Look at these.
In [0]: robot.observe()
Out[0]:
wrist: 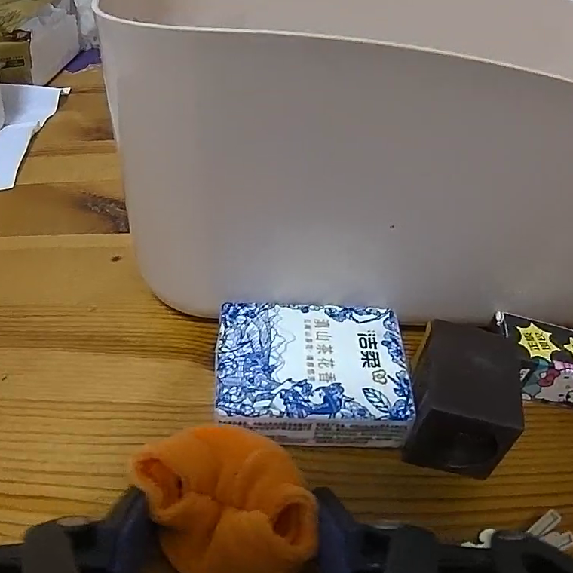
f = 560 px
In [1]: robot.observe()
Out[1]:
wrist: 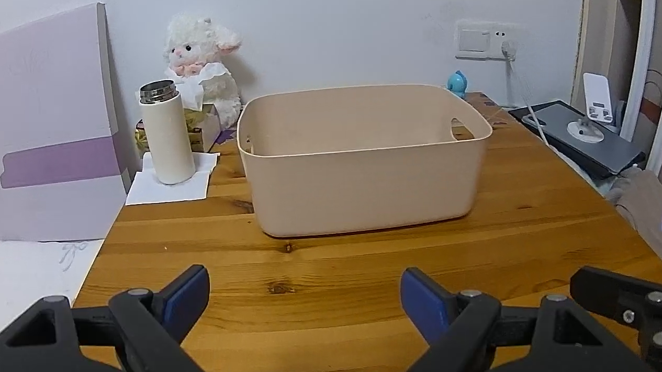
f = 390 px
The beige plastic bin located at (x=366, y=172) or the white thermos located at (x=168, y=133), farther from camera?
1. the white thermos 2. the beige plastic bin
1.
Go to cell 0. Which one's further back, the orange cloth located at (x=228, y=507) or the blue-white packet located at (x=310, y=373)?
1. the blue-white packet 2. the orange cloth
1.
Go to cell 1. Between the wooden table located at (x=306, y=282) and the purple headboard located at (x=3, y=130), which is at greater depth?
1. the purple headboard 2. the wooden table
1.
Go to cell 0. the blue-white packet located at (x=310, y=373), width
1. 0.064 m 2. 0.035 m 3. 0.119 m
1.
